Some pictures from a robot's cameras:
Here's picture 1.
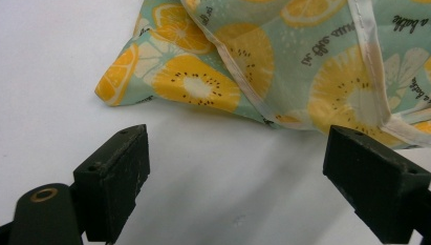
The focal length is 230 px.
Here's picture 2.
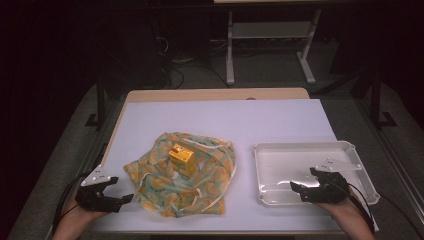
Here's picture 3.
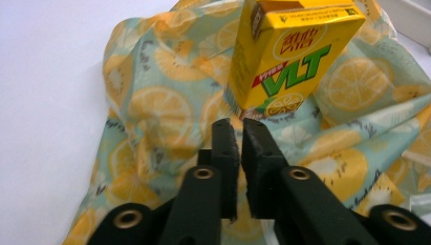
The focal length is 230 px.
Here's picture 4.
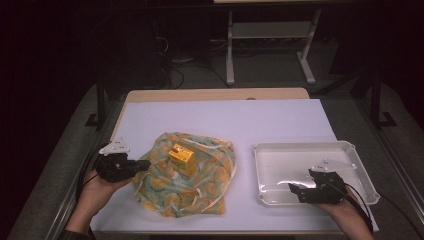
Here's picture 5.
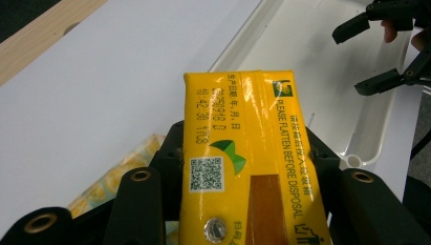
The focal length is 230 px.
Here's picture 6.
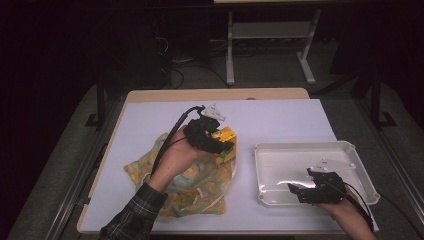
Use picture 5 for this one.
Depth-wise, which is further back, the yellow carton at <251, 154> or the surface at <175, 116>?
The more distant is the surface at <175, 116>.
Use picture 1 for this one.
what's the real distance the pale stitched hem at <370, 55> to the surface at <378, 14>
Close to 0.7 in.
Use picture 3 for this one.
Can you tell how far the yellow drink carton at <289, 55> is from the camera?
The yellow drink carton at <289, 55> sits about 5.9 in away.
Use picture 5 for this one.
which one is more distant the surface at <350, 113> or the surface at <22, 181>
The surface at <350, 113>, by depth.
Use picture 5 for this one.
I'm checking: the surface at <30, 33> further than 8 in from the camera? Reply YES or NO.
YES
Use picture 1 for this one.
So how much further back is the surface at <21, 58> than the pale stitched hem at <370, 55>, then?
2.8 in.
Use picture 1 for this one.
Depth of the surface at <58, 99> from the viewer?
Around 5.9 in.
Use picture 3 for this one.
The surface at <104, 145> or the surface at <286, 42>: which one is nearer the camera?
Pretty sure it's the surface at <286, 42>.
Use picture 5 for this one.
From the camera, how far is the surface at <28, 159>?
Around 10.2 in.
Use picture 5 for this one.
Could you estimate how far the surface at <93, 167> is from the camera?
About 10.1 in from the camera.
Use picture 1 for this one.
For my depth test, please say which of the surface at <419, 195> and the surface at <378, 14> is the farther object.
The surface at <378, 14> is farther.
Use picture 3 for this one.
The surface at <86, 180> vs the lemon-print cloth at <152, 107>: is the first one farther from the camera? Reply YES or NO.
YES
